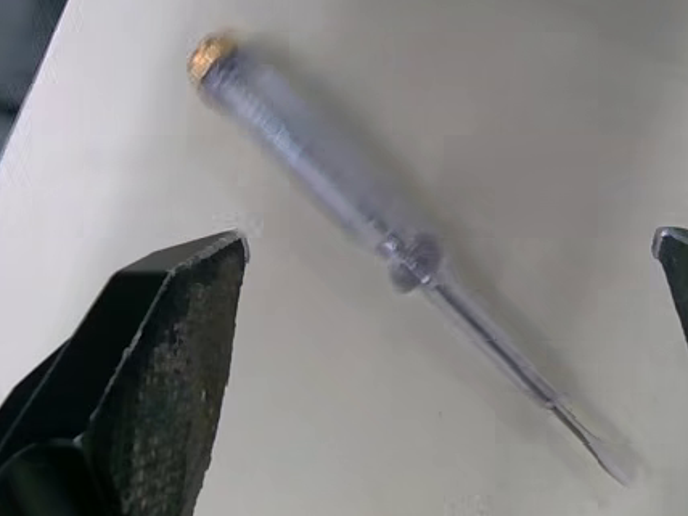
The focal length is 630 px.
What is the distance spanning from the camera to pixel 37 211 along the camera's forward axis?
0.14m

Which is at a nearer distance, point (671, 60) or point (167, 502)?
point (167, 502)

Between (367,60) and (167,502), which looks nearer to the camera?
(167,502)

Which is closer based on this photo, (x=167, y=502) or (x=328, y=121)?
(x=167, y=502)

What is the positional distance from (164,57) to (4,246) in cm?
5.5

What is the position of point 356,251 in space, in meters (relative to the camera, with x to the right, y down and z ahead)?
(0.003, -0.002, 0.136)

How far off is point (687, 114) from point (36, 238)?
14.6 centimetres

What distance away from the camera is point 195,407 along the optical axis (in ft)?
0.27

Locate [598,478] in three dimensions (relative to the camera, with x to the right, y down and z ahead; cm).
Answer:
(5.3, 4.6, 13.0)

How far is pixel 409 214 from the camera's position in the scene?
0.445 ft

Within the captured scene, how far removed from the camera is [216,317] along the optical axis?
89 millimetres

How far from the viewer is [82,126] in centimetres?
14.2

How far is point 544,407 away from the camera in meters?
0.13

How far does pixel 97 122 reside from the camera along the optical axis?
0.14 m

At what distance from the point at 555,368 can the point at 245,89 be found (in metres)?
0.09

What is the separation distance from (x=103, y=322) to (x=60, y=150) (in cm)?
9.0

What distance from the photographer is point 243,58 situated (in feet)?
0.45

